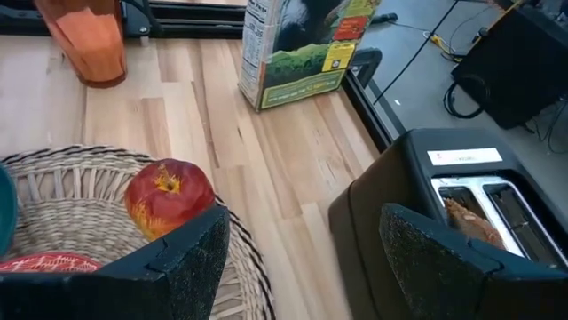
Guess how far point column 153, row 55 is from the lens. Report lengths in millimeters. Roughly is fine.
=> 435 mm
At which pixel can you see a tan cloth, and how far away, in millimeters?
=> tan cloth not visible
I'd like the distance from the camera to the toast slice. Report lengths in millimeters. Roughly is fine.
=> 192 mm
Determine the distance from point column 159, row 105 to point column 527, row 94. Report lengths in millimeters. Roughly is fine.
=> 2252 mm
